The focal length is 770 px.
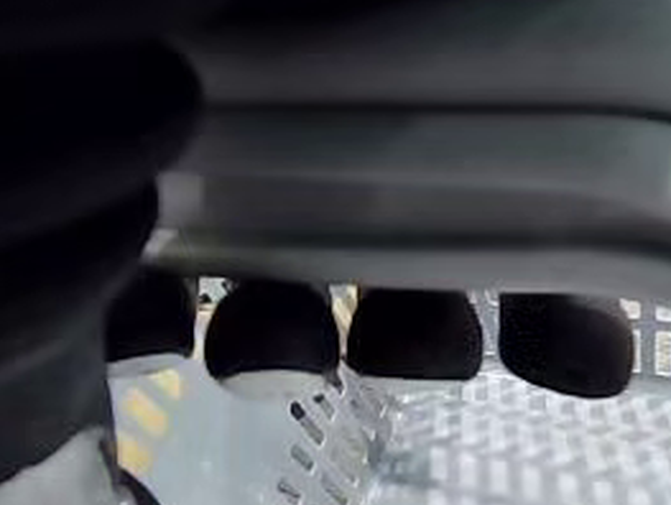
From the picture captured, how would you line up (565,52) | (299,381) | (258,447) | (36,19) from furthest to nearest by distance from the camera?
(258,447)
(299,381)
(565,52)
(36,19)

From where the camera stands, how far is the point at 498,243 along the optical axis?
80 millimetres

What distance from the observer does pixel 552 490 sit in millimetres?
338

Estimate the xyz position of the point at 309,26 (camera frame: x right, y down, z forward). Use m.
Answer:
(-0.003, -0.021, 0.078)

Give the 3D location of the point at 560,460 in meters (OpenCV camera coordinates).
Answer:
(0.101, 0.094, 0.346)

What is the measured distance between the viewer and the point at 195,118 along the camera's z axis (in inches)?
2.54

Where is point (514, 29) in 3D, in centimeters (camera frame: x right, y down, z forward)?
(1.6, -2.0, 7.4)

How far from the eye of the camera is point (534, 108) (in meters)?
0.08

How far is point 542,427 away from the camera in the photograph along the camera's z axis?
0.36 meters

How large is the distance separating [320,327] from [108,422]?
0.04 m

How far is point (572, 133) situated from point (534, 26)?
0.033 ft

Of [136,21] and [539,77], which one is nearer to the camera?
[136,21]

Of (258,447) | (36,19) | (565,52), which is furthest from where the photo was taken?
(258,447)

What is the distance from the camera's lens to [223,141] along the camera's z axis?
0.277 feet

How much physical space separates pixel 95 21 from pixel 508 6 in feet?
0.13

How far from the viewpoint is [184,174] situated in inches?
3.38

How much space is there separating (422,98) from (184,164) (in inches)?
1.02

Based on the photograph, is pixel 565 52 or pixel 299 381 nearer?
pixel 565 52

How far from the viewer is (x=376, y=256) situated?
8.6cm

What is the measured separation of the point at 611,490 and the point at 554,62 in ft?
0.98

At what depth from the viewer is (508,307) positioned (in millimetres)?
122
